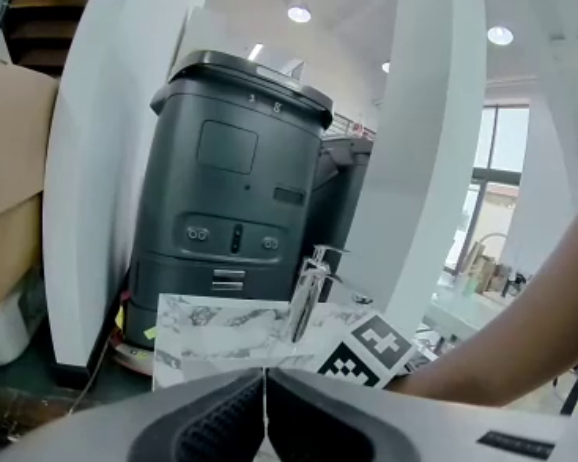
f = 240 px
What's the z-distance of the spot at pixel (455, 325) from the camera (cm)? 65.0 centimetres
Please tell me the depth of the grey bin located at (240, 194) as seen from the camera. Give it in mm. 668 millimetres
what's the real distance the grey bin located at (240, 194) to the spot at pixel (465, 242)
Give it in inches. 233.9 inches
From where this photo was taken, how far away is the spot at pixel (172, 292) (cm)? 63.1 centimetres
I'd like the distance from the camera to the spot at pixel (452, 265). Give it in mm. 4992 millimetres
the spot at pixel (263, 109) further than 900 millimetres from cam no
